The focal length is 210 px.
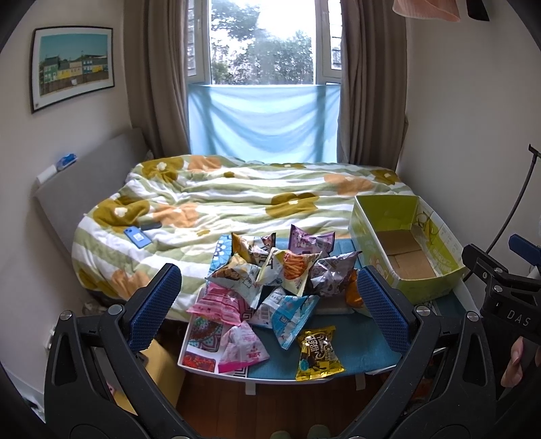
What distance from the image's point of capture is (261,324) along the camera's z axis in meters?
0.373

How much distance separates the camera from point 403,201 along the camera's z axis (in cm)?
57.3

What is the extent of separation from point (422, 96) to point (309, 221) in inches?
45.54

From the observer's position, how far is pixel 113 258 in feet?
2.304

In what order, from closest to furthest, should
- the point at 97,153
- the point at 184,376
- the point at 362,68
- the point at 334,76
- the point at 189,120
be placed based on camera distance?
1. the point at 184,376
2. the point at 97,153
3. the point at 362,68
4. the point at 334,76
5. the point at 189,120

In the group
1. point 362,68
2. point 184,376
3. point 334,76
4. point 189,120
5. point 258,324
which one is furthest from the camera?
point 189,120

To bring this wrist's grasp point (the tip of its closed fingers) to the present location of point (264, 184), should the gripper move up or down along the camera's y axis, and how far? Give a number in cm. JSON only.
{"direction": "up", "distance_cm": 17.0}

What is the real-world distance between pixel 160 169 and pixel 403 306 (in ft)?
4.652

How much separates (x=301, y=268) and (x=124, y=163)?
1.398 meters

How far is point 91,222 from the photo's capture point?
73.0 cm

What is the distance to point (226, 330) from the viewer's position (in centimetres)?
38.1

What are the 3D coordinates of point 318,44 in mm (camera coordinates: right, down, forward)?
(379, -1293, 1242)

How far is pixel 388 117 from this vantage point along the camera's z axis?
1276 mm

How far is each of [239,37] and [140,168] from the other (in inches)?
50.21

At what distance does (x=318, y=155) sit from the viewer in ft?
5.520

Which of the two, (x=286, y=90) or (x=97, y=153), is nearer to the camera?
(x=97, y=153)

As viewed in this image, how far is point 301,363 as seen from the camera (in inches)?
11.22

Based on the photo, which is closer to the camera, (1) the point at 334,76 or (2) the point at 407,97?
(2) the point at 407,97

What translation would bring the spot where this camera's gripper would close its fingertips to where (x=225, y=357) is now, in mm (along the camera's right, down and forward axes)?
(-79, 233, 164)

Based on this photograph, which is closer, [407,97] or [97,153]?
[97,153]

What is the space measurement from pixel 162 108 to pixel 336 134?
1.399 m

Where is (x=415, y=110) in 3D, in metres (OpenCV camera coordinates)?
(1.018, -0.677, 1.076)

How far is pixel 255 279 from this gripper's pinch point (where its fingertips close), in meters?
0.323

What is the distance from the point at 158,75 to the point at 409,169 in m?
2.007

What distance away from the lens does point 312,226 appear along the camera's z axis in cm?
91.2

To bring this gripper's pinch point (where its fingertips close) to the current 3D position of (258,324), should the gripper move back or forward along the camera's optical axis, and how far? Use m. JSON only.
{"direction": "forward", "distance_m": 0.246}

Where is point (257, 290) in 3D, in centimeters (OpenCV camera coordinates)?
(-2.7, 17.7, 41.9)
